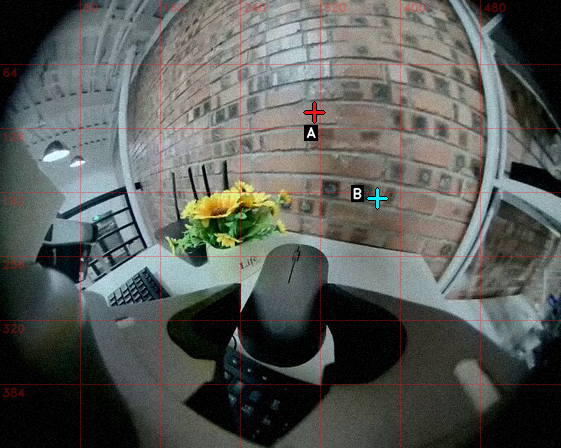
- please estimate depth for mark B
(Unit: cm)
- It's about 28.2 centimetres away.
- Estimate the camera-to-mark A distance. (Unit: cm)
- The depth is 26.1 centimetres.
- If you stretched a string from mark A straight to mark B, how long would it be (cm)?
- My estimate is 26.3 centimetres.
